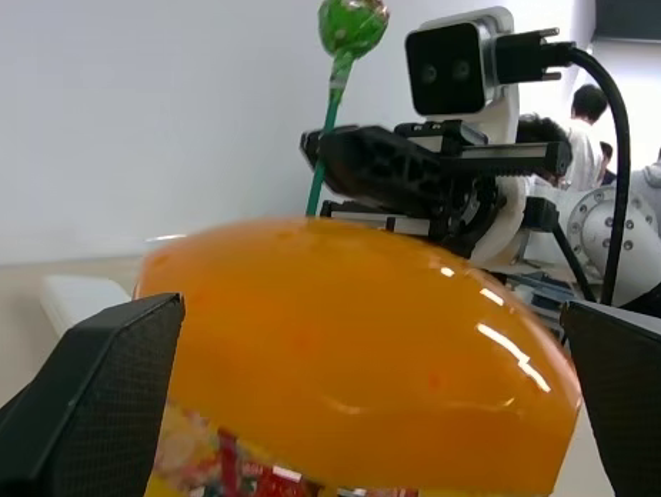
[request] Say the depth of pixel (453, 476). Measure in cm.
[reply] Around 12.8 cm.
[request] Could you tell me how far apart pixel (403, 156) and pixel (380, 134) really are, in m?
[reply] Around 0.013 m.
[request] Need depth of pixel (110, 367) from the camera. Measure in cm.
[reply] Around 7.0 cm.
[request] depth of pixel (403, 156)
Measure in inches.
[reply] Around 8.9 in.
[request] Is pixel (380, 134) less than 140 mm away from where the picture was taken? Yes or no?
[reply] No.
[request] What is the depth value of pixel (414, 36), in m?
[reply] Around 0.253 m.
